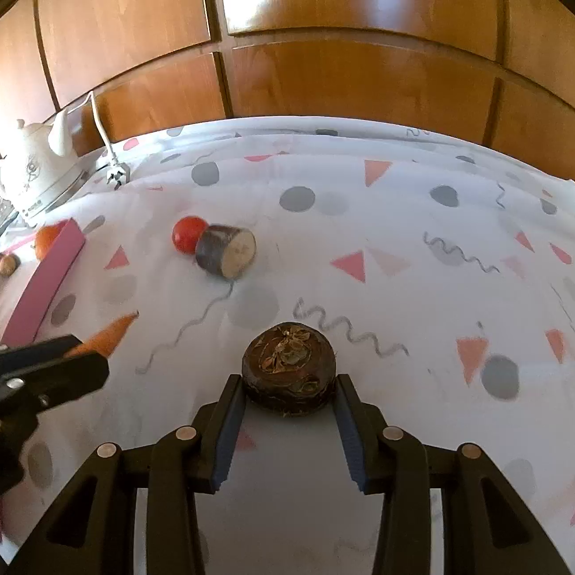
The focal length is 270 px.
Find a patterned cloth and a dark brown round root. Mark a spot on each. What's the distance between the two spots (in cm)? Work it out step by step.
Patterned cloth: at (484, 274), depth ≈ 16.1 cm
Dark brown round root: at (290, 362), depth ≈ 10.9 cm
Difference in the image plane ≈ 15.1 cm
Depth difference = 16.1 - 10.9 = 5.2 cm
Straight-line distance = sqrt(difference in the image plane^2 + depth difference^2) = sqrt(15.1^2 + 5.2^2) = 16.0 cm
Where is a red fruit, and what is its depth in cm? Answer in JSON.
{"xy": [189, 228], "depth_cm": 17.6}
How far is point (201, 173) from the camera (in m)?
0.238
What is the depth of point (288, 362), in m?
0.109
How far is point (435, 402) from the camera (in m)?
0.116
